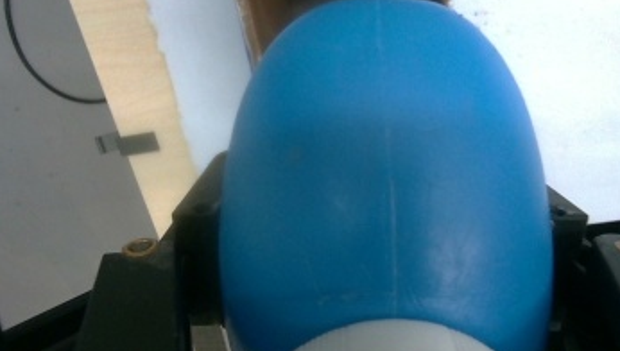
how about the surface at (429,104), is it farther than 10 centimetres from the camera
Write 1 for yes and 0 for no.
0

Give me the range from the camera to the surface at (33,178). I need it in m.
Maybe 1.178 metres.

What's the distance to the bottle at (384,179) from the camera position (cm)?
Somewhere near 6.3 centimetres.

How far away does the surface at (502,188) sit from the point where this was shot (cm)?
I'd say 6.5 centimetres.

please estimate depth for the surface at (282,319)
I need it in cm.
Somewhere near 6.2 centimetres.

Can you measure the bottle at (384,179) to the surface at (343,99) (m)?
0.016 metres or so.

